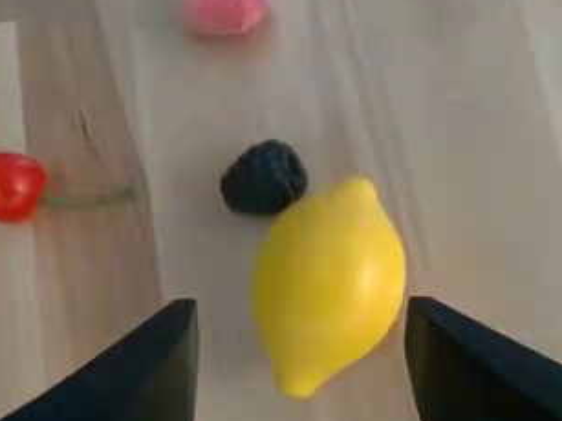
the yellow toy lemon width, estimated: 44 millimeters
less depth (the small dark berry at (264, 180) vs the yellow toy lemon): the yellow toy lemon
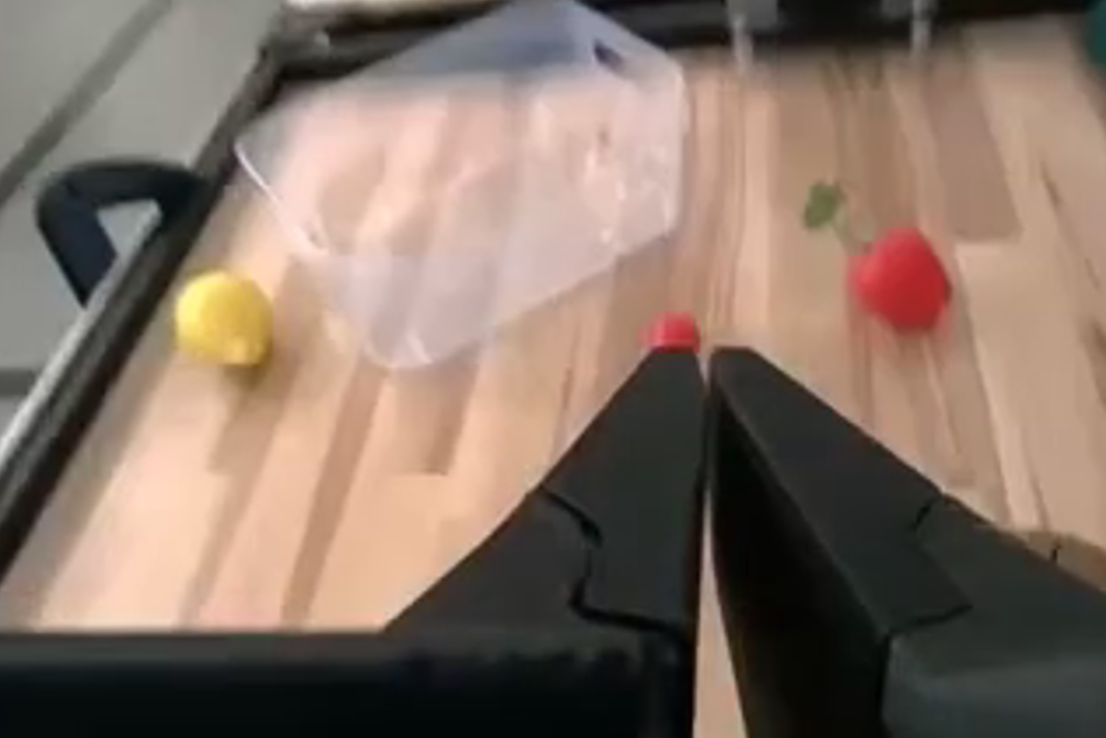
the yellow lemon width, estimated: 44 millimeters
